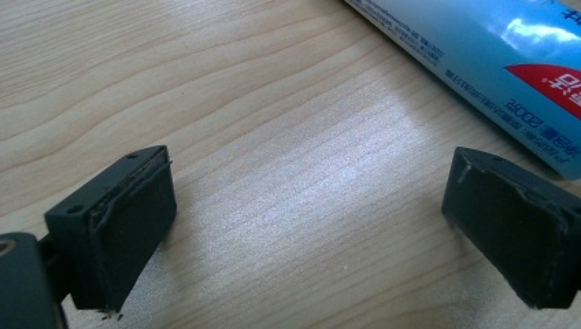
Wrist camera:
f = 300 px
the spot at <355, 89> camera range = 12.1 cm
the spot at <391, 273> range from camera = 9.4 cm
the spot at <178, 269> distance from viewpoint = 9.3 cm
